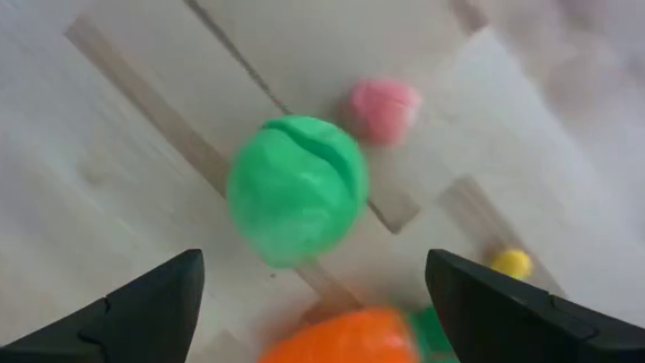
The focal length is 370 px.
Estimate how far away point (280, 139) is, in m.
0.119
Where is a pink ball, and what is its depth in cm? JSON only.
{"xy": [382, 110], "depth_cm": 13.4}
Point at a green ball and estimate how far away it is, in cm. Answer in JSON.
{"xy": [297, 188], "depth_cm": 11.4}
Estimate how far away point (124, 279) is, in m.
0.160
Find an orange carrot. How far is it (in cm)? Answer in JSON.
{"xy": [339, 361], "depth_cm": 14.1}
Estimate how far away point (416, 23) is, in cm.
14.6
